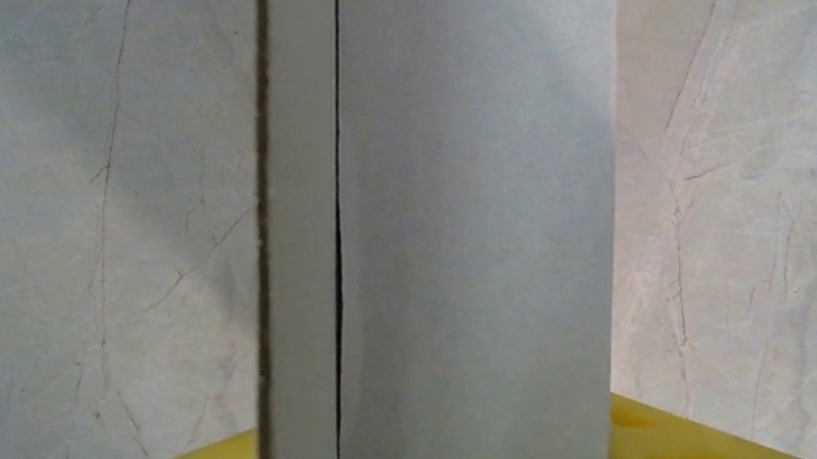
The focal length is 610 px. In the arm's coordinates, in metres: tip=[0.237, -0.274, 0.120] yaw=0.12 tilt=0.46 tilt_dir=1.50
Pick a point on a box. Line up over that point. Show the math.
Box: at (475, 209)
Where the gripper would land: (470, 426)
Error right in the picture ≈ -0.002 m
Error up in the picture ≈ 0.033 m
Picture right, in the arm's axes = (cos(yaw), sin(yaw)) = (cos(0.12), sin(0.12)) = (0.993, 0.120)
Picture up, in the arm's axes = (-sin(yaw), cos(yaw)) = (-0.120, 0.993)
Move = error right · picture right + error up · picture up = -0.002 · (0.993, 0.120) + 0.033 · (-0.120, 0.993) = (-0.006, 0.033) m
Goal = tip + move = (0.237, -0.274) + (-0.006, 0.033) = (0.231, -0.241) m
Distance to move = √((-0.006)² + 0.033²) = 0.034 m
Lined up before the move (within 0.02 m)? 0.034 ≥ 0.02, so no
